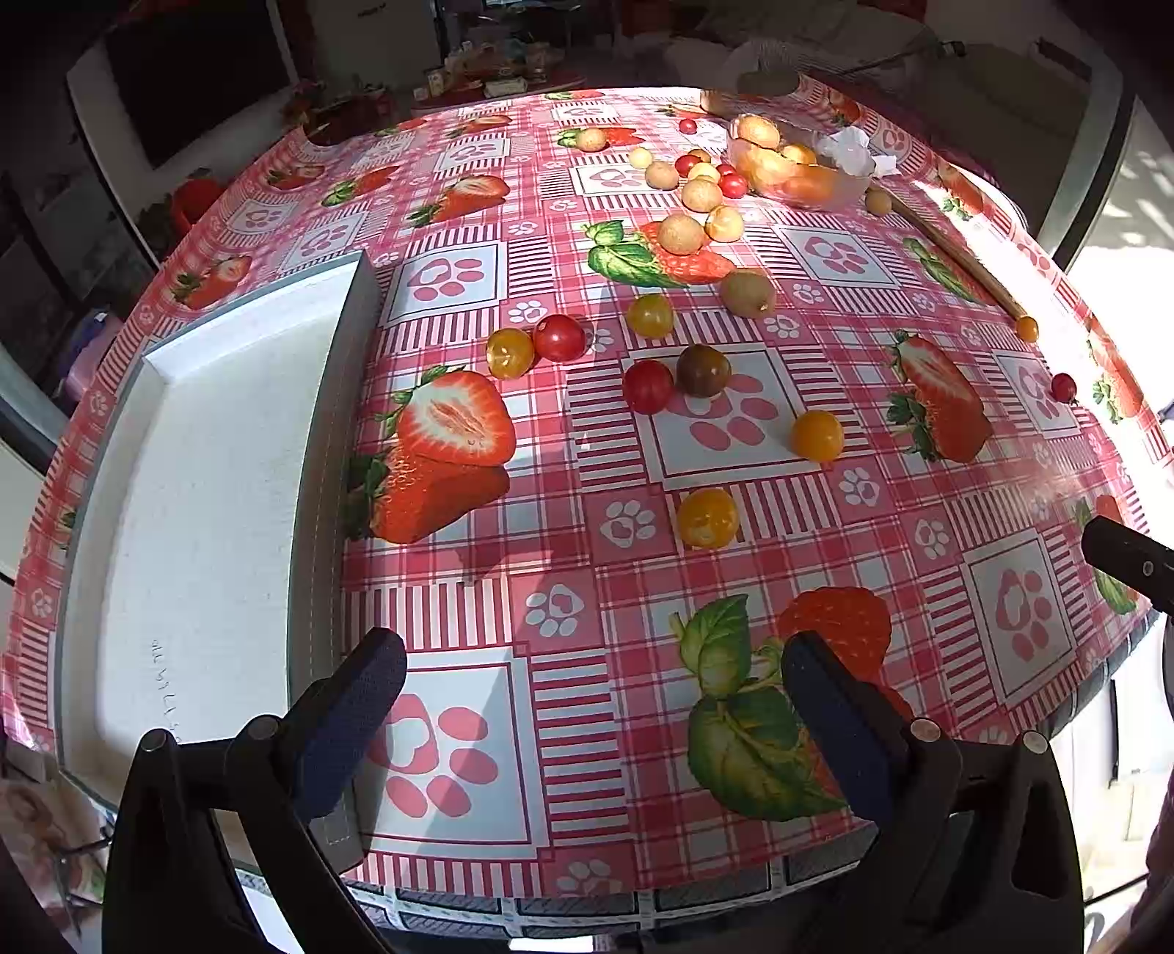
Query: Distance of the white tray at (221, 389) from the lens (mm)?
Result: Approximately 207 millimetres
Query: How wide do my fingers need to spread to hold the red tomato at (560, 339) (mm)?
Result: Approximately 22 millimetres
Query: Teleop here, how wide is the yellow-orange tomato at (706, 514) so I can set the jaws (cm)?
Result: Approximately 2.1 centimetres
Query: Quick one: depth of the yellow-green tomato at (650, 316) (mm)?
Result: Approximately 188 millimetres
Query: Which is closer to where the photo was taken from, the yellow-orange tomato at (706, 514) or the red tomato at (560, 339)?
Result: The yellow-orange tomato
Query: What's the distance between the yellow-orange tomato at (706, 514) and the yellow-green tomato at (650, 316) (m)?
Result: Approximately 0.098 metres
